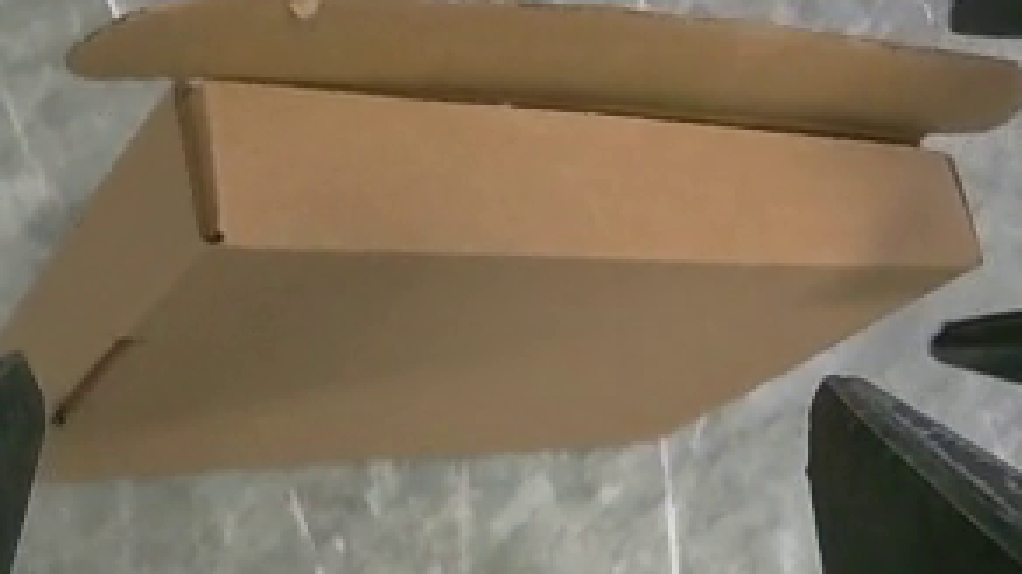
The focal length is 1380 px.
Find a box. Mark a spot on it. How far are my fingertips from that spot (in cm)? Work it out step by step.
Where the fingertips would meet: at (417, 399), depth ≈ 14.9 cm
Box: at (512, 264), depth ≈ 24.4 cm
Forward = object depth - fingertip depth = 24.4 - 14.9 = 9.5 cm
Right of the fingertips ≈ 1.3 cm
Down from the fingertips ≈ -1.3 cm
Distance = √(forward² + right² + down²) = √(9.5² + 1.3² + (-1.3)²) = 9.7 cm
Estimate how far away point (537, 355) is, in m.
0.304
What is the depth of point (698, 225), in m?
0.265
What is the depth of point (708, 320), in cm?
30.1
